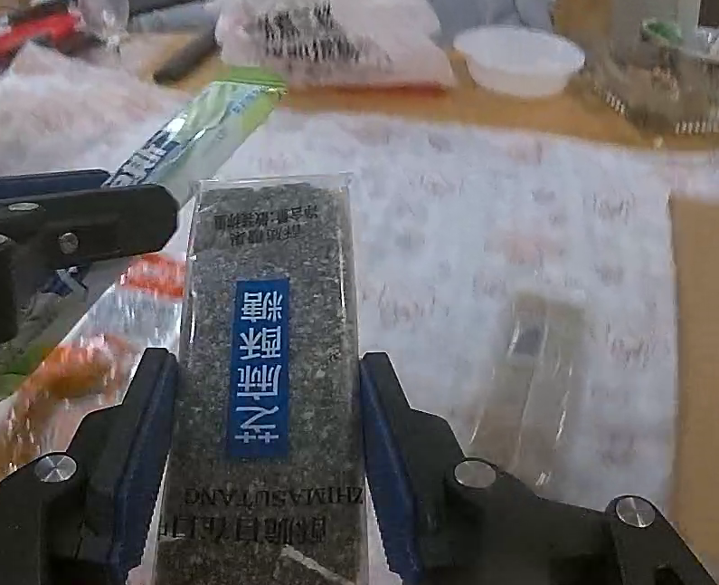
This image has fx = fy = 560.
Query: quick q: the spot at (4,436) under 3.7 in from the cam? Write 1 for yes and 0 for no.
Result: 0
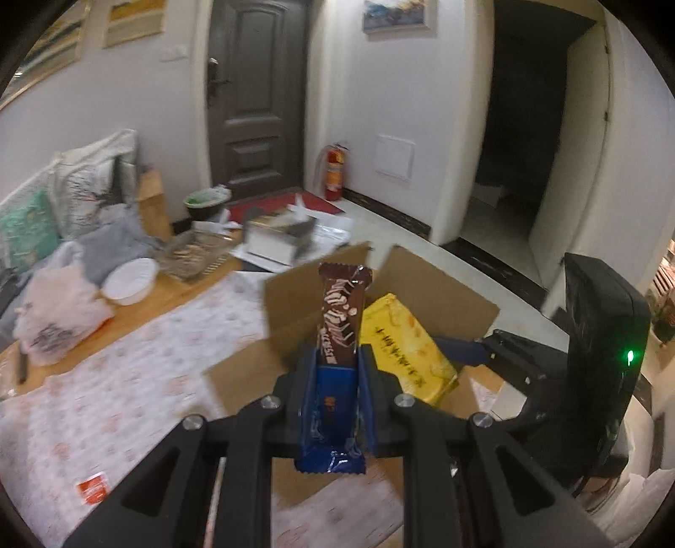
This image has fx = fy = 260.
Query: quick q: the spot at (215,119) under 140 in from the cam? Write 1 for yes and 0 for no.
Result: 1
